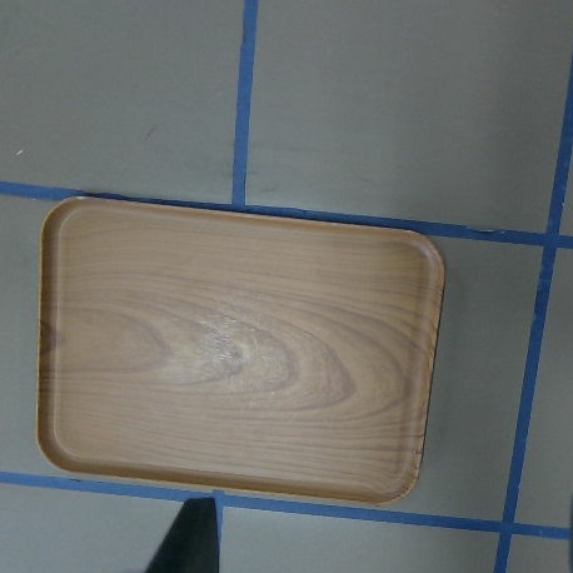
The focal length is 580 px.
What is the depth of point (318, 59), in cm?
43.2
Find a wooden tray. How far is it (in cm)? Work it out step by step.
Position in the image: (223, 349)
Edge pixels: (41, 330), (430, 371)
Apparent size = √((430 - 41)² + (371 - 330)²) = 391 px
Real size ≈ 31.2 cm
Depth = focal length × real size / apparent size = 580 × 31.2 / 391 = 46.3 cm
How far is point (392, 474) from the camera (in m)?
0.48
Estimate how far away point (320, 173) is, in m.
0.45
